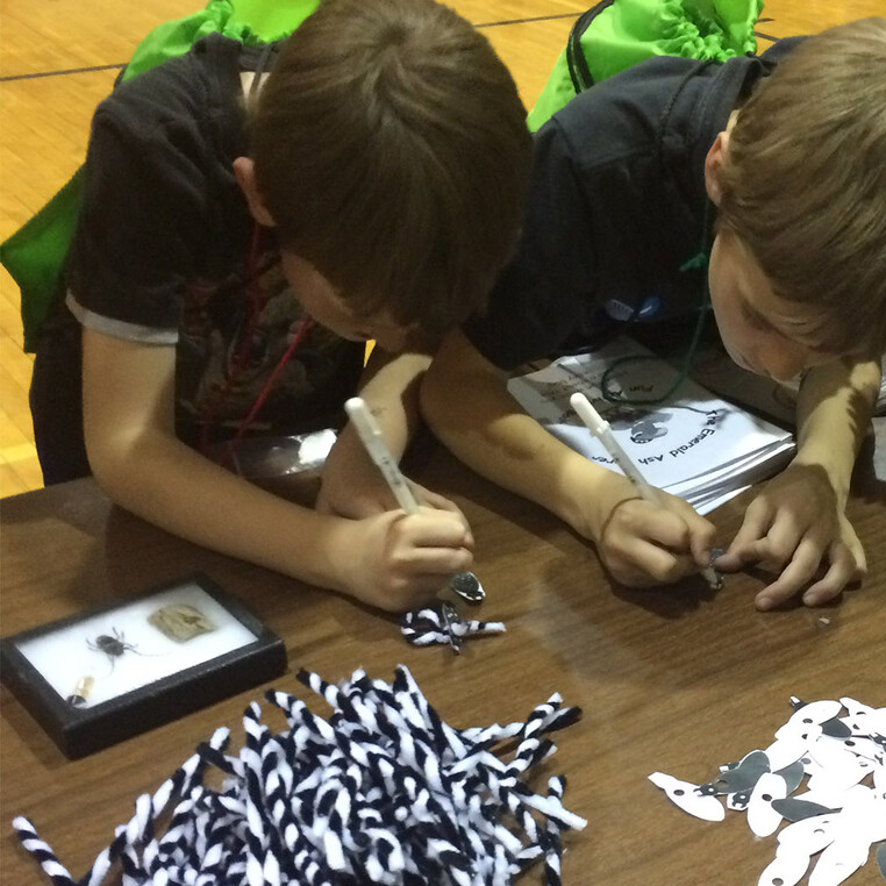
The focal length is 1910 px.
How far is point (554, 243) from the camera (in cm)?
117.5
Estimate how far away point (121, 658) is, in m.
0.979
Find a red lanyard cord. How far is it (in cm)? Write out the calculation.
Pixel: (244, 352)
Endpoints: (229, 447), (259, 226)
Span in pixels = √((259 − 229)² + (447 − 226)²) = 223 px
Real span ≈ 14.2 cm
Distance = focal length × real span / span in pixels = 1910 × 14.2 / 223 = 121.6 cm
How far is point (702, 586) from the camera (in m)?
1.078
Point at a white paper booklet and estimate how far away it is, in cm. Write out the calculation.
Pixel: (657, 433)
Endpoints: (515, 377), (780, 467)
Span in pixels = √((780 − 515)² + (467 − 377)²) = 280 px
Real span ≈ 17.7 cm
Distance = focal length × real span / span in pixels = 1910 × 17.7 / 280 = 120.7 cm
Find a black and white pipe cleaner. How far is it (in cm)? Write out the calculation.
Pixel: (444, 628)
Endpoints: (400, 627), (505, 628)
Span in pixels = √((505 − 400)² + (628 − 627)²) = 105 px
Real span ≈ 5.6 cm
Distance = focal length × real span / span in pixels = 1910 × 5.6 / 105 = 101.9 cm
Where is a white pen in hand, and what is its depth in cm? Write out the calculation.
Pixel: (402, 486)
Endpoints: (349, 402), (476, 602)
Span in pixels = √((476 − 349)² + (602 − 402)²) = 237 px
Real span ≈ 13.0 cm
Distance = focal length × real span / span in pixels = 1910 × 13.0 / 237 = 104.8 cm
